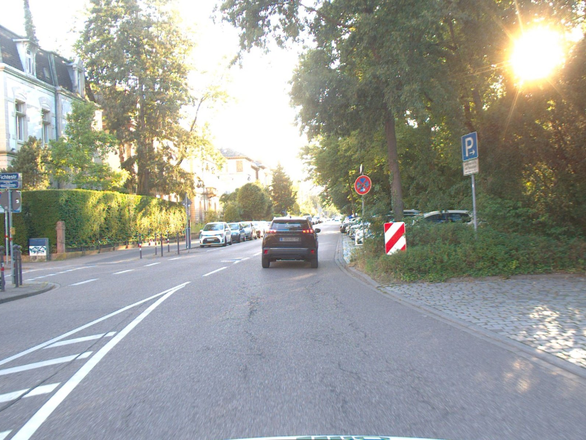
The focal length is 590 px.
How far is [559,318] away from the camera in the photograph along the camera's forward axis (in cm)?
860

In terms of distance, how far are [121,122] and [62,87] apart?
4.54 metres

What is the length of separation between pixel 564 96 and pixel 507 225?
3224 mm

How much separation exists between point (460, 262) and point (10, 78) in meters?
31.2

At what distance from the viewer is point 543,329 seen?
7.90 m

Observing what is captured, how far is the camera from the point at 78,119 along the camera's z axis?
39.5 metres

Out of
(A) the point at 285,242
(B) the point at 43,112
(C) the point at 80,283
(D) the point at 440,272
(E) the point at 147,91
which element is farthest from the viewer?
(E) the point at 147,91

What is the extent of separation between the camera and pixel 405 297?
11.7m

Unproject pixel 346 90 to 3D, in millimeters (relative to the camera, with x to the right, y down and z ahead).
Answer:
(1323, -3053, 14587)

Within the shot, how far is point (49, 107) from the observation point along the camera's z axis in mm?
40094

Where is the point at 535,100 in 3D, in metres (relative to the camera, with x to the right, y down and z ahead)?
(5.92, -2.77, 14.22)

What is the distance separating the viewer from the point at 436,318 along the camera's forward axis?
9.20 m

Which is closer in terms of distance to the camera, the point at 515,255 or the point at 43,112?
the point at 515,255

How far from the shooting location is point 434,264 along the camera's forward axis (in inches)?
549

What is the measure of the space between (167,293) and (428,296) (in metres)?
5.37

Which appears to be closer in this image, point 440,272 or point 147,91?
point 440,272

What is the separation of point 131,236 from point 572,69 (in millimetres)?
29416

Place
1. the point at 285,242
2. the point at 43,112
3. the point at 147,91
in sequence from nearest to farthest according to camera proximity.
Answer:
1. the point at 285,242
2. the point at 43,112
3. the point at 147,91

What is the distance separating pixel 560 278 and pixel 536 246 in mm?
913

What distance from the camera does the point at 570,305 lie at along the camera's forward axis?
31.5 ft

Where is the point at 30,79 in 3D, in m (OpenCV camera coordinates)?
(-16.41, -8.36, 37.54)

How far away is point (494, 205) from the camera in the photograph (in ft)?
47.1

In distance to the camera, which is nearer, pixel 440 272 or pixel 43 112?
pixel 440 272
